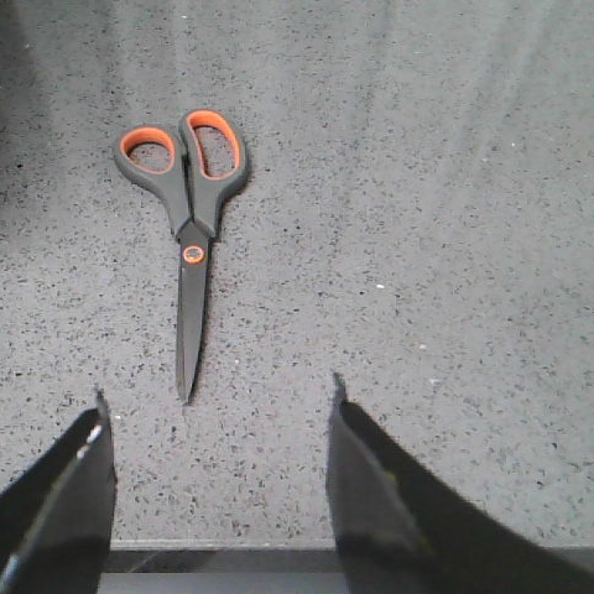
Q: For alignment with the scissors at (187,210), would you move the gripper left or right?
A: To line up with the scissors at (187,210), the gripper must shift left.
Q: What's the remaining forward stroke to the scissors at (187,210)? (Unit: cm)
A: Moving straight along its axis, the tool tip reaches the level of the scissors at (187,210) after 22.2cm.
